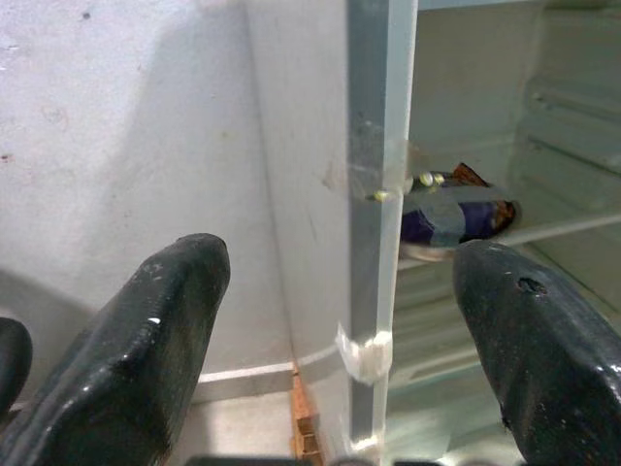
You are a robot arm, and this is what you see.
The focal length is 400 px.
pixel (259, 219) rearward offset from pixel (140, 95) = 14.2 cm
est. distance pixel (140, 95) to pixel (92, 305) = 43.3 cm
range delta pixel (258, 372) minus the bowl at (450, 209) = 54.5 cm
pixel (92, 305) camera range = 76.5 cm
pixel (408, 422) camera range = 54.5 cm
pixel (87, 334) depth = 6.0 cm
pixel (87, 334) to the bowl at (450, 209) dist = 36.4 cm
